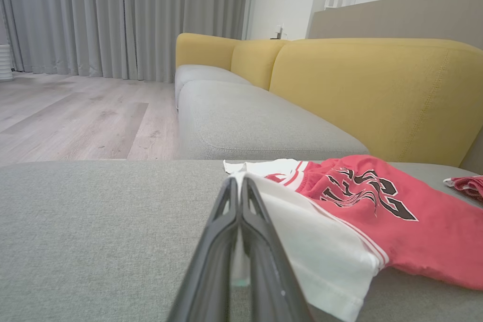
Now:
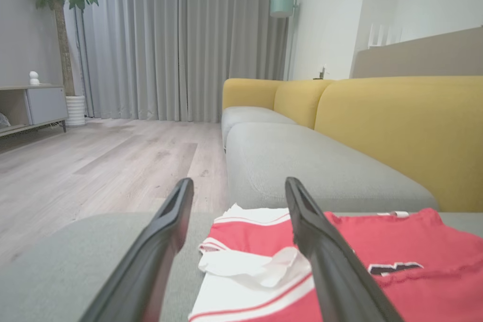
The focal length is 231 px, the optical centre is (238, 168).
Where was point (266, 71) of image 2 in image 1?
[224, 28]
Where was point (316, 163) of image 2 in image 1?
[265, 118]
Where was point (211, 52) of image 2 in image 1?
[162, 1]
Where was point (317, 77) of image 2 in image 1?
[274, 37]
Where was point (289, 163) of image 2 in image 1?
[239, 117]
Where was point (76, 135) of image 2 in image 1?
[2, 91]
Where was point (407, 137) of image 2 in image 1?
[351, 96]
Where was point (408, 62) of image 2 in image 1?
[359, 25]
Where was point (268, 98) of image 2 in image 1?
[225, 58]
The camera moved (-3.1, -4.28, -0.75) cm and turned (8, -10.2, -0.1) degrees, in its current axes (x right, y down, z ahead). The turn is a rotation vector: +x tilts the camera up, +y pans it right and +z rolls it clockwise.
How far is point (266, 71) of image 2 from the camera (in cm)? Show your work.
Same point in image 1: (224, 28)
Lens distortion: small
Corrected for the turn = (224, 28) rotated by (-8, 10.2, 0.1) degrees = (265, 68)
Disparity in y = 68 - 71 = -3 px, too small to triangulate
Depth ≈ 353.1 cm
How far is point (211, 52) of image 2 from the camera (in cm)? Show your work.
Same point in image 1: (162, 1)
Lens distortion: small
Corrected for the turn = (162, 1) rotated by (-8, 10.2, 0.1) degrees = (210, 51)
Disparity in x = 210 - 211 = -1 px, too small to triangulate
Depth ≈ 335.6 cm
